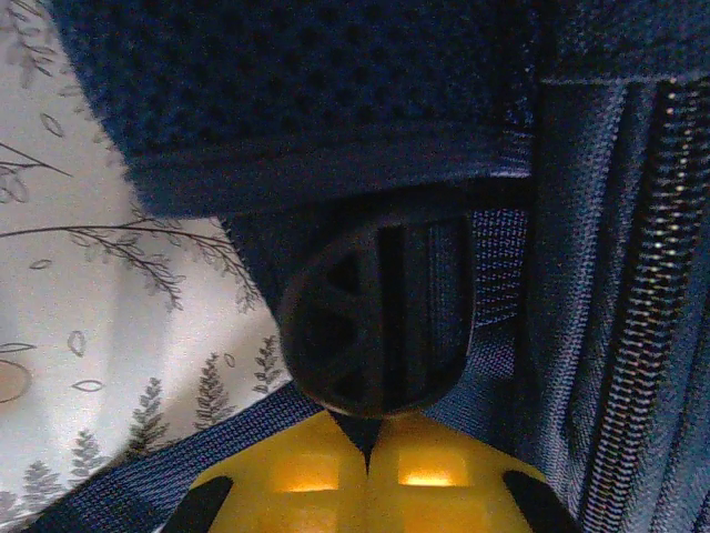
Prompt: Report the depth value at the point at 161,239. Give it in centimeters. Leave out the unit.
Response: 12.2

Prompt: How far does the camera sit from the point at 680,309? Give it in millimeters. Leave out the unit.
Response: 82

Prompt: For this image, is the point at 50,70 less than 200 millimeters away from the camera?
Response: Yes.

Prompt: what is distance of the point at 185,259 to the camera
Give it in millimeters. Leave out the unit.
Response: 126

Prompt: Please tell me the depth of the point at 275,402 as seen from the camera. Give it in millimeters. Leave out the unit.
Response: 141

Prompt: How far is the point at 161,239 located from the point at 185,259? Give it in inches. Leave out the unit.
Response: 0.3

